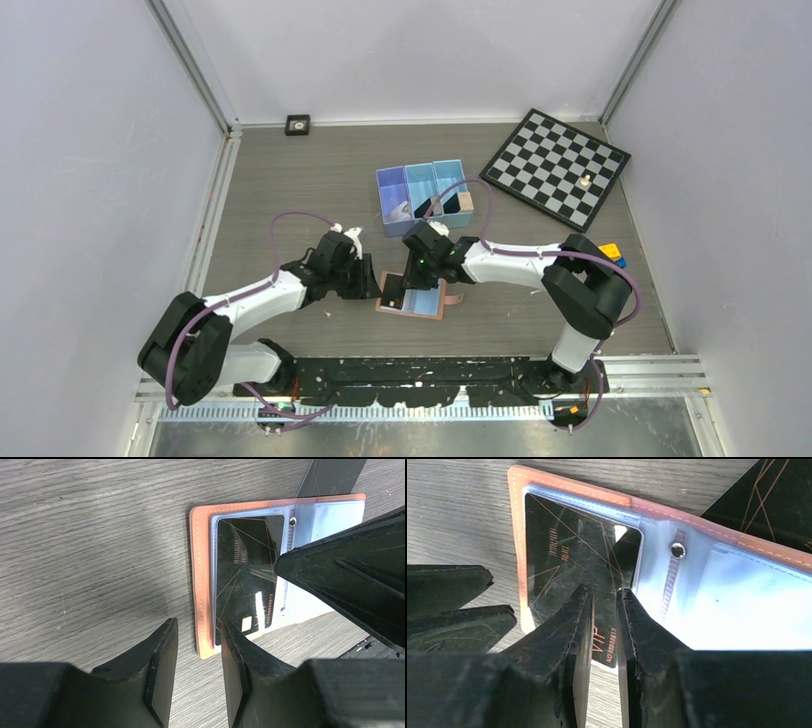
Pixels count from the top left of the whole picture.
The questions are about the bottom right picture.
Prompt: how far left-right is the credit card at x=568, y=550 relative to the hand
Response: 1.6cm left

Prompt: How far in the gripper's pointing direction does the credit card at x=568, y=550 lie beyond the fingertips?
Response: 2.4cm

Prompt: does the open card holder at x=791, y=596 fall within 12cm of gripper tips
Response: yes

